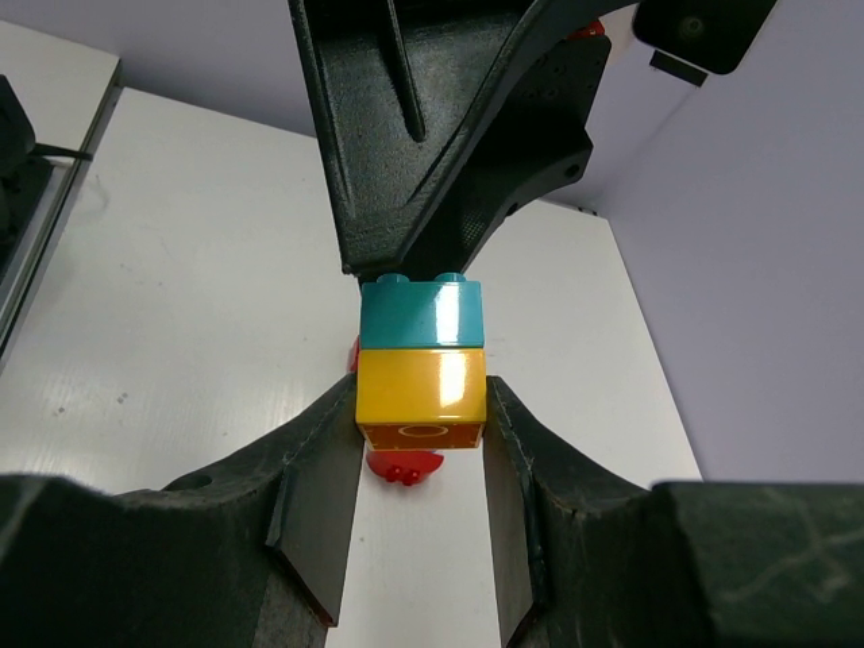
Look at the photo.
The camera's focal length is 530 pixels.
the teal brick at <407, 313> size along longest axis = 0.031 meters
